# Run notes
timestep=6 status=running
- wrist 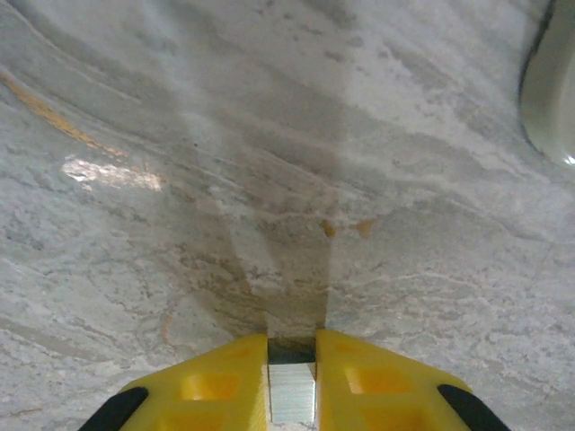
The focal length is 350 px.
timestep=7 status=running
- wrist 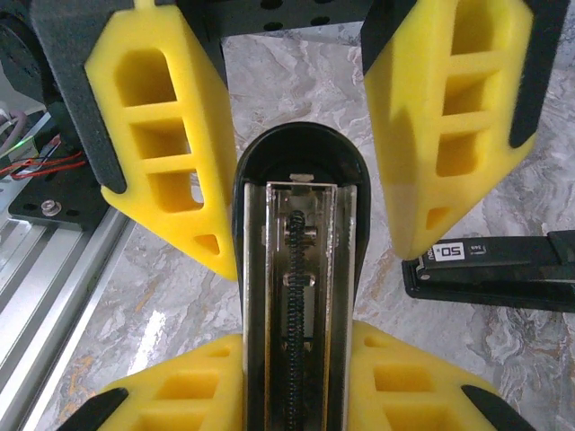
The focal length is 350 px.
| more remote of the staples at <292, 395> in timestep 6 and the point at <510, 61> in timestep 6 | the staples at <292, 395> in timestep 6 |
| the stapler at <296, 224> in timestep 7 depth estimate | 7 centimetres |
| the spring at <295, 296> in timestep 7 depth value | 7 centimetres |
